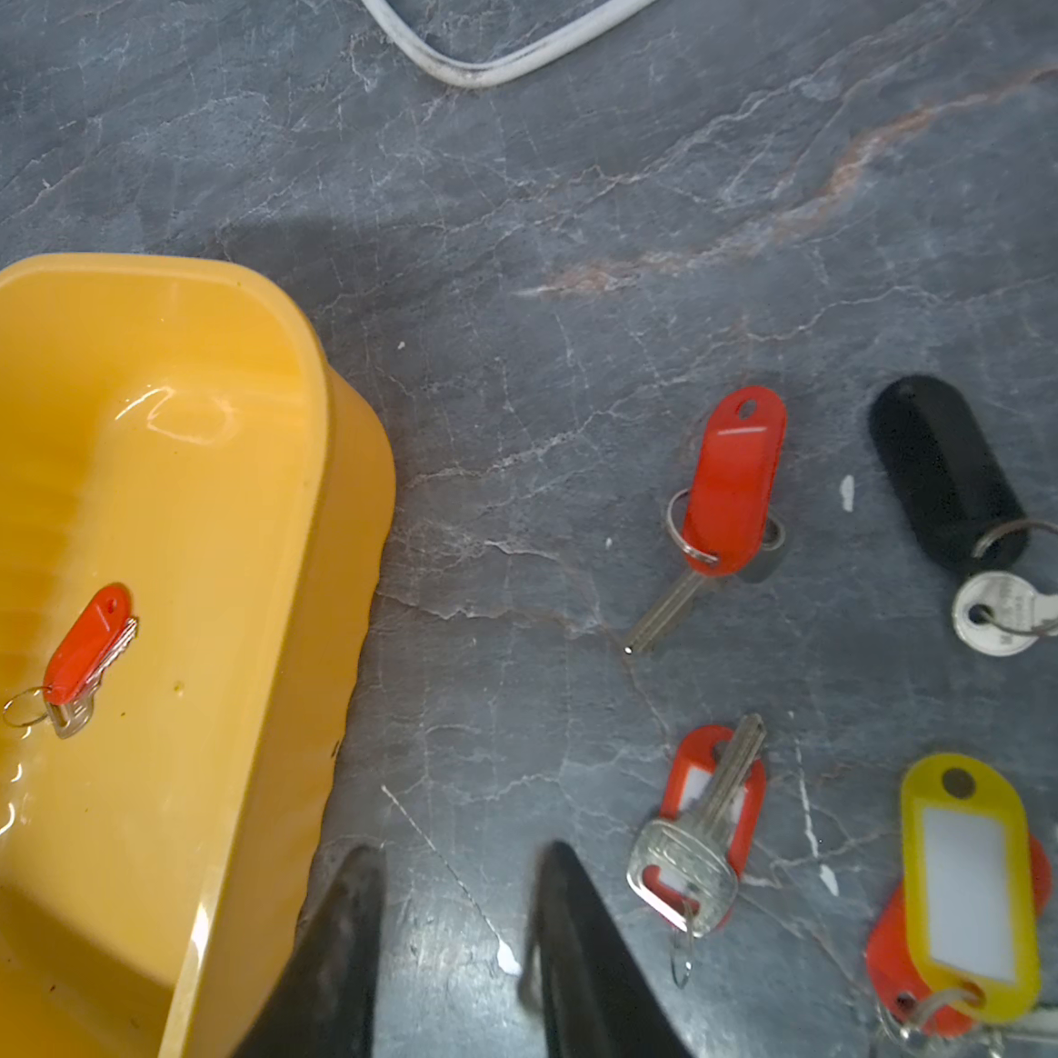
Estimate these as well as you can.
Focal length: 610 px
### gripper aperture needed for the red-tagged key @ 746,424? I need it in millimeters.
19 mm

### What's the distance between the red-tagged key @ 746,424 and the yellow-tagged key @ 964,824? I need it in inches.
3.9 in

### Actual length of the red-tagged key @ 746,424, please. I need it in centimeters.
4.9 cm

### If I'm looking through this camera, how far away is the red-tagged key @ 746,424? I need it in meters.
0.162 m

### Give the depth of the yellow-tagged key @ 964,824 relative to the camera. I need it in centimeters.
13.6 cm

